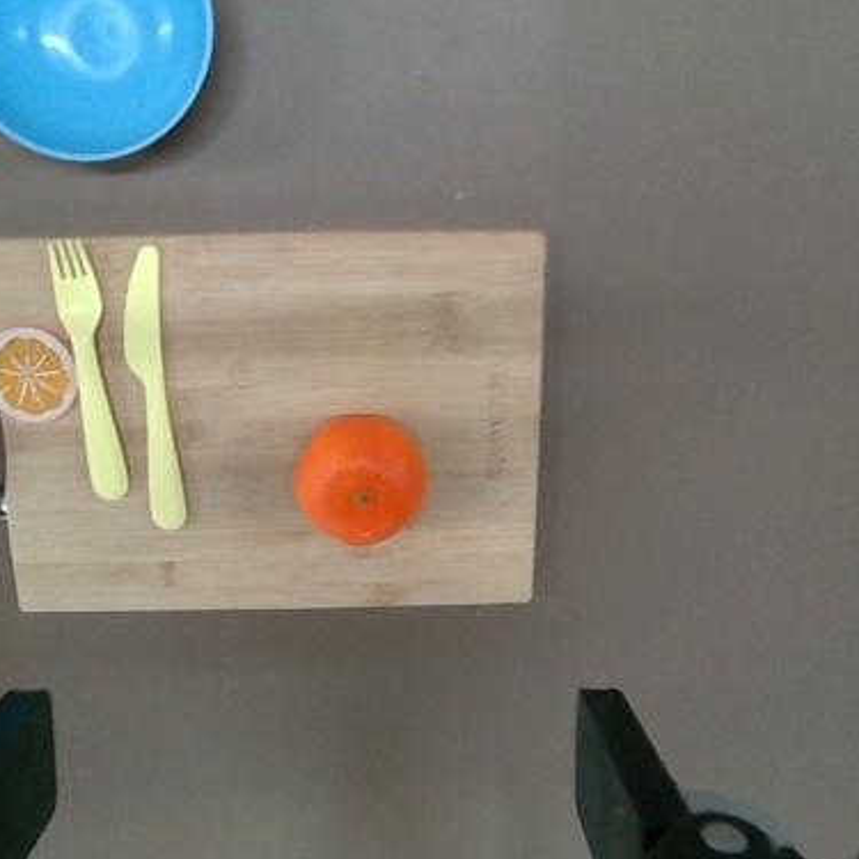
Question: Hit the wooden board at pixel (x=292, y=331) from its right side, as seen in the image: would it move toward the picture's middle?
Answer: No

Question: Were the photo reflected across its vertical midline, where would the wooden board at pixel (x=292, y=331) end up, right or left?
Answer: Right

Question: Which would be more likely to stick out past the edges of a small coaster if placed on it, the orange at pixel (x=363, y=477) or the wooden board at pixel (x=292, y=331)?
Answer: The wooden board

